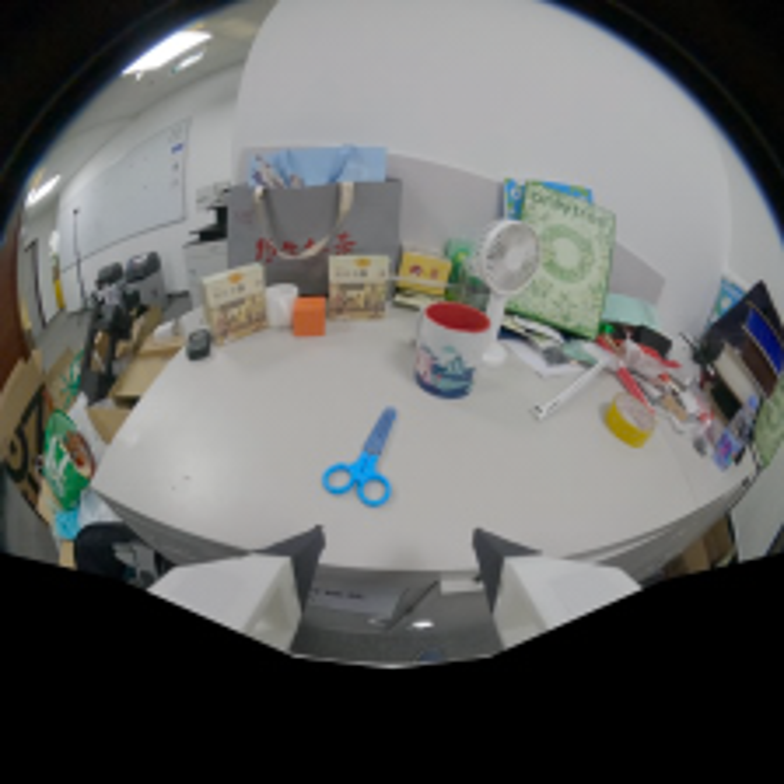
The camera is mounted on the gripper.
Operator: Out of the mug seen at (453,337) and the blue scissors seen at (362,470), which is closer in?
Robot: The blue scissors is closer.
Operator: How far is the grey bag seen at (295,232) from me, looking through this camera?
Robot: About 0.447 meters.
Operator: The mug seen at (453,337): how wide?
Robot: About 0.077 meters, judging by the image.
Operator: The small white fan seen at (509,253) — depth?
Robot: About 0.353 meters from the camera.
Operator: Find the distance between the blue scissors seen at (362,470) and the grey bag seen at (295,232).
Robot: About 0.406 meters.
